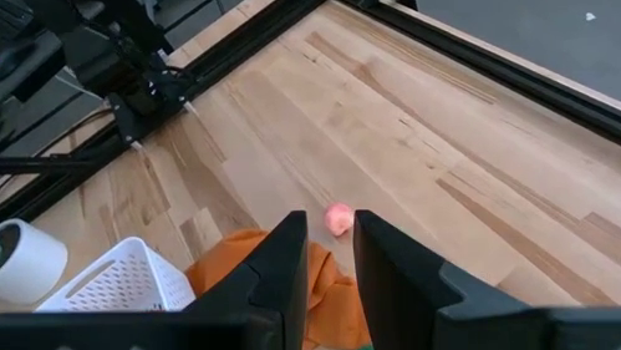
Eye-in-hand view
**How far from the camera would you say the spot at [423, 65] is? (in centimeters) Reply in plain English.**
The spot at [423, 65] is at a depth of 52.9 centimeters.

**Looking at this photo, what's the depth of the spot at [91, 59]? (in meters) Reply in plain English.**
The spot at [91, 59] is at a depth of 0.544 meters.

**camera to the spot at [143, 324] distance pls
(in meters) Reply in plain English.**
Along the camera's viewing axis, the spot at [143, 324] is 0.035 meters out.

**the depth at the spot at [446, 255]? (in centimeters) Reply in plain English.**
From the viewpoint of this photo, the spot at [446, 255] is 38.3 centimeters away.

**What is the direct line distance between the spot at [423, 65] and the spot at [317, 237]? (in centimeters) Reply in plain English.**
The spot at [423, 65] and the spot at [317, 237] sit about 26.8 centimeters from each other.

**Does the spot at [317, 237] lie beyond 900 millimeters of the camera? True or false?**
false

